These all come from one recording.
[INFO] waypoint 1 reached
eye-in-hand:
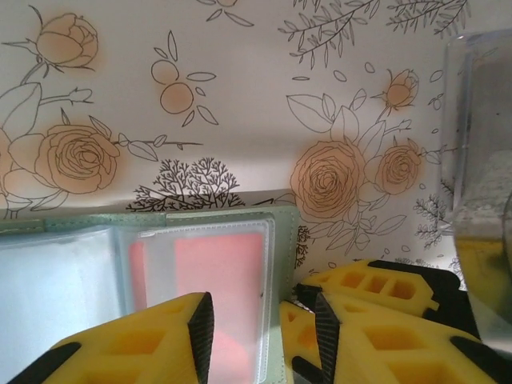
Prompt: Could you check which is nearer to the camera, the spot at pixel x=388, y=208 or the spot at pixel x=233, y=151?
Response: The spot at pixel x=233, y=151, by the look of it.

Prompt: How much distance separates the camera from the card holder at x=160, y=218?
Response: I'd say 12.7 cm.

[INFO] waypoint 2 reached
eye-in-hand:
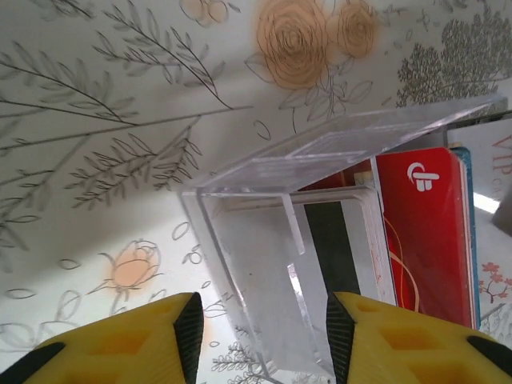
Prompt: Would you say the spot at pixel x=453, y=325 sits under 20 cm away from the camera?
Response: Yes

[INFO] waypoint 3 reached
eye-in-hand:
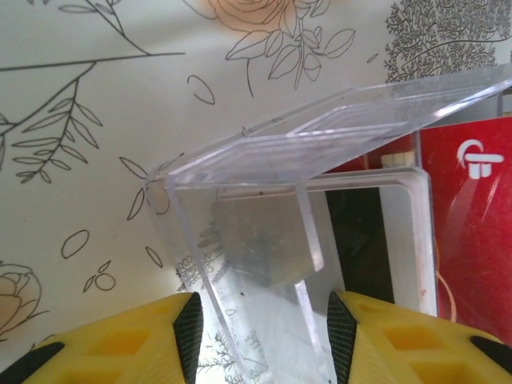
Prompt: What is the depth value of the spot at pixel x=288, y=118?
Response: Roughly 11.5 cm.

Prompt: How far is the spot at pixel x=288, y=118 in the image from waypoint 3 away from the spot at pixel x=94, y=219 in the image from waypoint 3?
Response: Estimated: 7.3 cm.

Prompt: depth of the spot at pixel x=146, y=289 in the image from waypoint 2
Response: 12.1 cm from the camera.

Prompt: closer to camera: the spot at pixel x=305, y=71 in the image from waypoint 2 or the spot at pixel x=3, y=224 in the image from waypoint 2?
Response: The spot at pixel x=3, y=224 in the image from waypoint 2 is nearer.

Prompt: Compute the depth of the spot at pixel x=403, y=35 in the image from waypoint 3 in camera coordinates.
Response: Close to 15.0 cm.

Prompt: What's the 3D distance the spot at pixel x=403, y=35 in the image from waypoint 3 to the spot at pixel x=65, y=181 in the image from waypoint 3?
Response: Around 15.7 cm.

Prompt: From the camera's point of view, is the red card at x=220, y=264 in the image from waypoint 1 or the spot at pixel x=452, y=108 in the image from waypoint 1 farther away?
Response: The spot at pixel x=452, y=108 in the image from waypoint 1, by depth.

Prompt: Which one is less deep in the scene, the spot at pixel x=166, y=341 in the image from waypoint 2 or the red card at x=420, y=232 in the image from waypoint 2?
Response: Should be the spot at pixel x=166, y=341 in the image from waypoint 2.

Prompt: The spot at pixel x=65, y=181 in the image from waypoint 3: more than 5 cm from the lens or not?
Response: Yes

